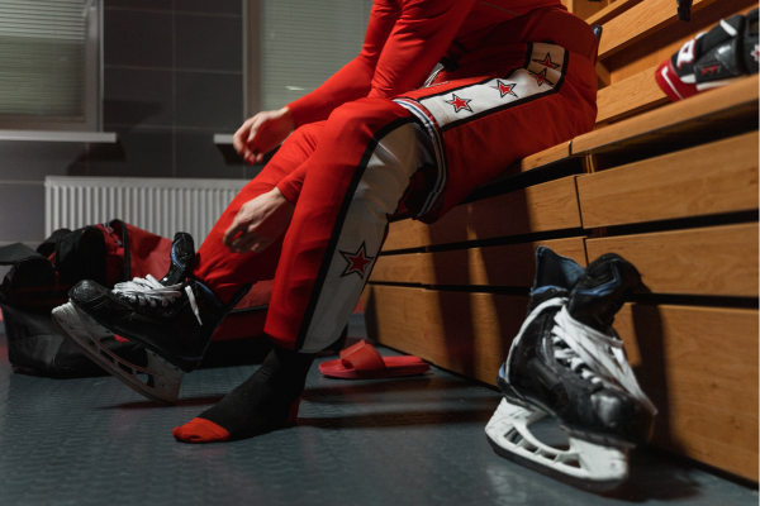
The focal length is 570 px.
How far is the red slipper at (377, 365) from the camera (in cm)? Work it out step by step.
Opposite edges: (319, 364), (429, 364)
Real size across the view ≈ 23.8 cm
Size in pixels = 429 − 319 = 110 px
Distance from the camera = focal length × real size / size in pixels = 570 × 23.8 / 110 = 123.3 cm
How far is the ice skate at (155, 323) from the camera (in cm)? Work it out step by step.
Opposite edges: (190, 235), (88, 357)
Real size across the view ≈ 25.0 cm
Size in pixels = √((190 − 88)² + (357 − 235)²) = 159 px
Distance from the camera = focal length × real size / size in pixels = 570 × 25.0 / 159 = 89.6 cm
